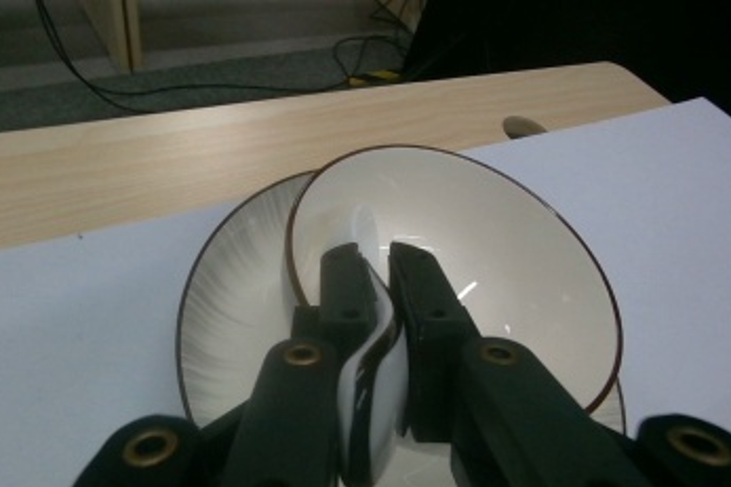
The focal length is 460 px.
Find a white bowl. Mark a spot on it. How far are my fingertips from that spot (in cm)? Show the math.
Where the fingertips would meet: at (369, 283), depth ≈ 11.4 cm
White bowl: at (407, 195), depth ≈ 18.8 cm
Ahead = object depth - fingertip depth = 18.8 - 11.4 = 7.4 cm
Right of the fingertips ≈ 2.2 cm
Down from the fingertips ≈ -3.1 cm
Distance = √(ahead² + right² + down²) = √(7.4² + 2.2² + (-3.1)²) = 8.3 cm
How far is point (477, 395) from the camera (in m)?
0.07
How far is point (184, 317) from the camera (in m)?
0.16
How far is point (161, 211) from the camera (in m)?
0.25
